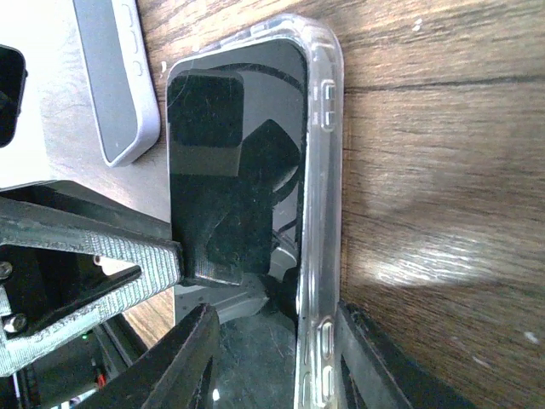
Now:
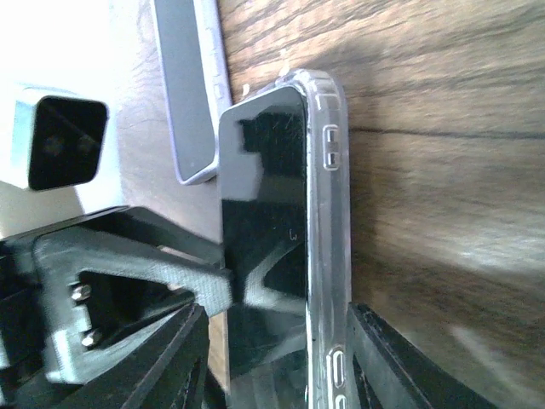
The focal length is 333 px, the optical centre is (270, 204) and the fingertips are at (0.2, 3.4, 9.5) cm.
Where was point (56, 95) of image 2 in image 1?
out of view
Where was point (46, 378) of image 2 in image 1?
out of view
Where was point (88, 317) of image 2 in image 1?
[6, 300]
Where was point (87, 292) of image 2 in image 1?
[7, 271]
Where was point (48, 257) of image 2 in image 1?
out of view
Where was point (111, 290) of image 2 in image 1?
[38, 268]
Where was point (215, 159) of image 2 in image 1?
[139, 135]
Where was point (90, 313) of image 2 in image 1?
[9, 296]
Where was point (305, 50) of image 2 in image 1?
[212, 25]
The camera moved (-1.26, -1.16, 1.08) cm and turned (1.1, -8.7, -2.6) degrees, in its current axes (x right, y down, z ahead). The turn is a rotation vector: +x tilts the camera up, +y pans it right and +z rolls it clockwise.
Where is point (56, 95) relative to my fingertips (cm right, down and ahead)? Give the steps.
Same point in image 1: out of view, so can't triangulate
Estimated depth: about 13.6 cm
Right of the camera: about -8.9 cm
Down from the camera: about -4.5 cm
Offset = (right, down, depth) - fingertips = (-8.9, -4.5, 13.6) - (0.2, 3.4, 9.5) = (-9.1, -7.9, 4.1) cm
If I closed now, would that point be between the fingertips? no
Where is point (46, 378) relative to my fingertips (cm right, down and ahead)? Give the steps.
Same point in image 1: out of view, so can't triangulate
Estimated depth: about 14.2 cm
Right of the camera: about -9.7 cm
Down from the camera: about 7.5 cm
Offset = (right, down, depth) - fingertips = (-9.7, 7.5, 14.2) - (0.2, 3.4, 9.5) = (-9.9, 4.1, 4.7) cm
If I closed now, would that point be between the fingertips? no
